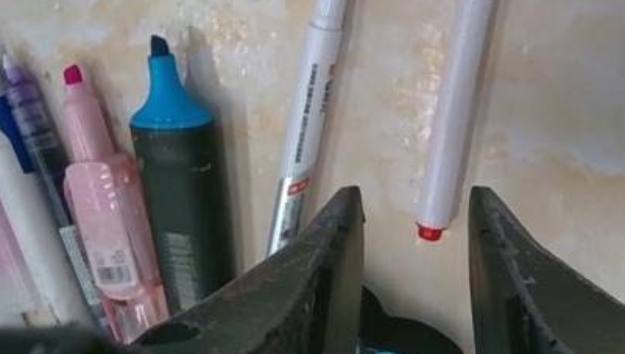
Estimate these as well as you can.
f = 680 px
Input: Can you tell if the surface at <391, 198> is more than 80 mm away from the camera? Reply YES or NO.
Output: YES.
Input: Between the surface at <354, 88> and the surface at <621, 27>, which is nearer the lens?
Output: The surface at <621, 27>.
Input: The surface at <600, 172> and the surface at <354, 88>: distance?
Output: 75 mm.
Input: depth from camera for the surface at <237, 328>
Output: 78 mm.
